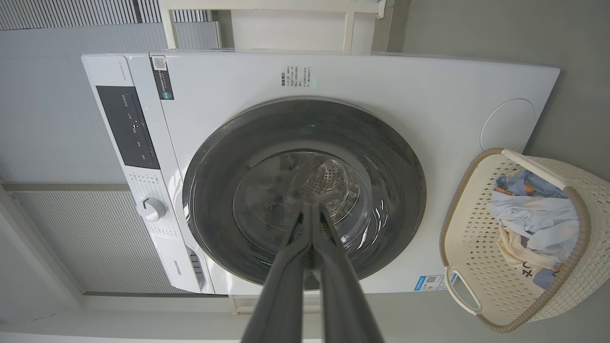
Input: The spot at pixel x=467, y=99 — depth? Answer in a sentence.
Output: The spot at pixel x=467, y=99 appears at a camera distance of 39 cm.
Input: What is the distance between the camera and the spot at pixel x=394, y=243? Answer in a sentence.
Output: Relative to the camera, the spot at pixel x=394, y=243 sits at a depth of 51 cm.
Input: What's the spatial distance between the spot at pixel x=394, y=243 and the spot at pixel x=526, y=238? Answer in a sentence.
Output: The Euclidean distance from the spot at pixel x=394, y=243 to the spot at pixel x=526, y=238 measures 23 cm.
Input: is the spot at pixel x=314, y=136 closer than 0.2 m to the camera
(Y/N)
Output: N
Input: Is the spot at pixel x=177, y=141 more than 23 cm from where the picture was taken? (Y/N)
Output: Y
